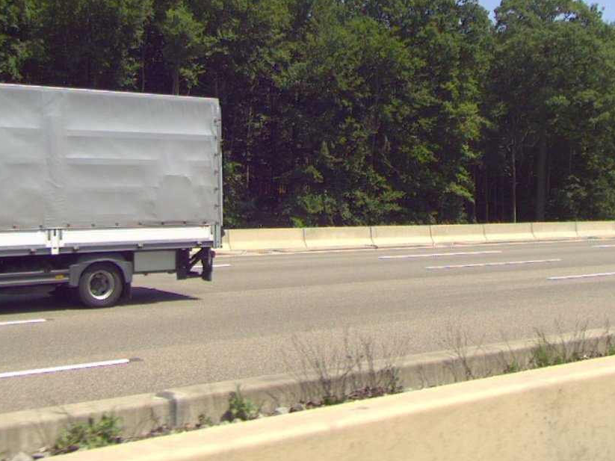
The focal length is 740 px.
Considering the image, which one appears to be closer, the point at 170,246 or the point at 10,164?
the point at 10,164

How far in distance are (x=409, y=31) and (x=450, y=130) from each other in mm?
9578

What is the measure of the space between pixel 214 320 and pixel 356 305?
2730mm

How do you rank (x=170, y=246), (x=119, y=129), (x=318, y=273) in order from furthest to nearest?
(x=318, y=273) → (x=170, y=246) → (x=119, y=129)

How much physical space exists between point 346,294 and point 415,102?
54352 millimetres

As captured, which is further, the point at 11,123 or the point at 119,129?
the point at 119,129

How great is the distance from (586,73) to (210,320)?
63.0 m

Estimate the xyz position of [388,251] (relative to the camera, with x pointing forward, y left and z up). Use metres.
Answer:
(24.83, -2.58, -0.63)

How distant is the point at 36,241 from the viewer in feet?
37.7

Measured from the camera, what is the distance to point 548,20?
6892 centimetres

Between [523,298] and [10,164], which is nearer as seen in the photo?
[10,164]

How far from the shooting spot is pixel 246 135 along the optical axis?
1382cm

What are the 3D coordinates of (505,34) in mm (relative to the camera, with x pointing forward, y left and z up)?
(68848, -17880, 17250)

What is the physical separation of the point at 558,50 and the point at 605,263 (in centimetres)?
5063

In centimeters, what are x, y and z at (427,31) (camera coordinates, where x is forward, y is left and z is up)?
(6429, -1027, 1655)

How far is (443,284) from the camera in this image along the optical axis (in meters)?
15.3

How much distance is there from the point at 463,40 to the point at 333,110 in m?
13.1

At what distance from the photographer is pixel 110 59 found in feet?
194

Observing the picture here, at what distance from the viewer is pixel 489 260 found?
21.4m

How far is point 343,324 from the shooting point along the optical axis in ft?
33.1

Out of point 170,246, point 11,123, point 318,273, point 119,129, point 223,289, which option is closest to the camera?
point 11,123

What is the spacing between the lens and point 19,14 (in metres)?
53.1

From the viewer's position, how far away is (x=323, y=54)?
5809 centimetres
